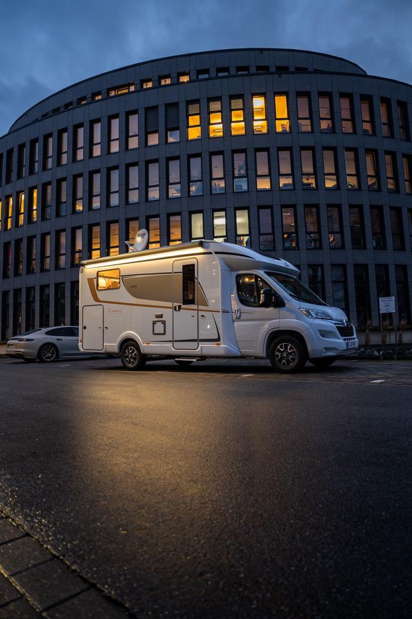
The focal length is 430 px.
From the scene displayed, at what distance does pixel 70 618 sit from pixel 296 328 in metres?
8.51

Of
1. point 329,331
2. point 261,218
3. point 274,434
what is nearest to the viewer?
point 274,434

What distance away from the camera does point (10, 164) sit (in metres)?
35.5

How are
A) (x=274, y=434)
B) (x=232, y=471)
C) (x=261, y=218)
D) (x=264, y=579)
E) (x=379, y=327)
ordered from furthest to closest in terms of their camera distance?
(x=261, y=218)
(x=379, y=327)
(x=274, y=434)
(x=232, y=471)
(x=264, y=579)

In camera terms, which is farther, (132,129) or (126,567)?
(132,129)

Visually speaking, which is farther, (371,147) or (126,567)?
(371,147)

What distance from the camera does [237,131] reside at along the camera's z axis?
27625mm

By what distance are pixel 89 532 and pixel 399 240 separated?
96.6ft

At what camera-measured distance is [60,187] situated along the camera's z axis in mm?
31812

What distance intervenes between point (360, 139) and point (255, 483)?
95.7ft

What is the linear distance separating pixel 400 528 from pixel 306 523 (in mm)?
412

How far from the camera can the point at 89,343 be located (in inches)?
502

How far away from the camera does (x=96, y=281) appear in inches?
500

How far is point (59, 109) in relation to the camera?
3588 cm

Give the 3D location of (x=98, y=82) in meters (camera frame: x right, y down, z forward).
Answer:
(-8.46, -17.75, 33.81)

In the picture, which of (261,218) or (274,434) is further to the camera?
(261,218)

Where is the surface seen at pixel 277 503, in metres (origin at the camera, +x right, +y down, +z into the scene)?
(0.37, 1.01, 2.25)

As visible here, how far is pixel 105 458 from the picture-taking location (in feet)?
10.4

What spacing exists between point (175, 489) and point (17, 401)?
439cm

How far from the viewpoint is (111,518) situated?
2117 mm

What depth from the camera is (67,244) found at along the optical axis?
30.3 m

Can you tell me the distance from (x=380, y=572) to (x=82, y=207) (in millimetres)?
31211

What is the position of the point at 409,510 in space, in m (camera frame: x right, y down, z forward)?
(1.01, 0.99, 2.14)
